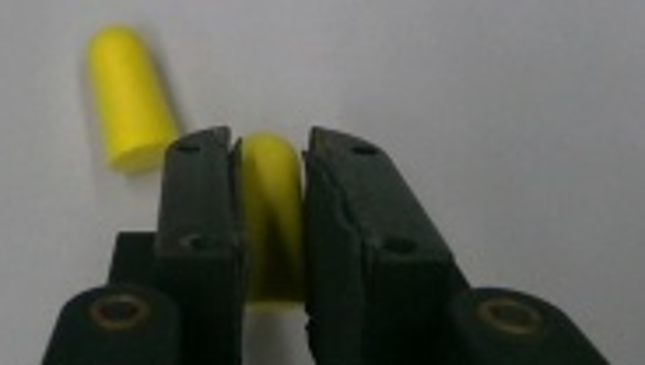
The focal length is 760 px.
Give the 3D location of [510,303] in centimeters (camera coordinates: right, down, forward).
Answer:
(1.6, 1.1, 7.2)

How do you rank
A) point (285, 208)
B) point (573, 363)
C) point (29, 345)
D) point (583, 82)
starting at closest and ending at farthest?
1. point (573, 363)
2. point (285, 208)
3. point (29, 345)
4. point (583, 82)

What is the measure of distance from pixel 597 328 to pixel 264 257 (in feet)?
0.22

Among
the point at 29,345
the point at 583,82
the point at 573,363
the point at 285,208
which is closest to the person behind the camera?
the point at 573,363

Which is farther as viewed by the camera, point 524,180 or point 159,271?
point 524,180

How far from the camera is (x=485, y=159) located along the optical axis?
0.14m

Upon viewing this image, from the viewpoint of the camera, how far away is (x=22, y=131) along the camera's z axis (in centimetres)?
12.8

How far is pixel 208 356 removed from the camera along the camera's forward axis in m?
0.07

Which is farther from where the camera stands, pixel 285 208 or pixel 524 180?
pixel 524 180

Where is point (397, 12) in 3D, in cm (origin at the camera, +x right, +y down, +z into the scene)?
(1.3, -3.1, 14.1)

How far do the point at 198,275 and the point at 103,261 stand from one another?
0.197 ft

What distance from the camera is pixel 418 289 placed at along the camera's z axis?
0.238 feet

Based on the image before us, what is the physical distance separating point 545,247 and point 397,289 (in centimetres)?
6.9

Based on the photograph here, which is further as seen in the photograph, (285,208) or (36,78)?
(36,78)

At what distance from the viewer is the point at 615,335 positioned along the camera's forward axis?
0.13m

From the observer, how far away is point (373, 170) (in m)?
0.09

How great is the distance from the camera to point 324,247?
0.278 feet

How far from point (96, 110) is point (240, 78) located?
2.6 cm

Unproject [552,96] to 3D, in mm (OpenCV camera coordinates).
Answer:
(39, -15, 141)

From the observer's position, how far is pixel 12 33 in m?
0.13

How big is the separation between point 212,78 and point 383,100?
30 millimetres

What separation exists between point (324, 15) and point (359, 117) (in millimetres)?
20

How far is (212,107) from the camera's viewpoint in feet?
0.44
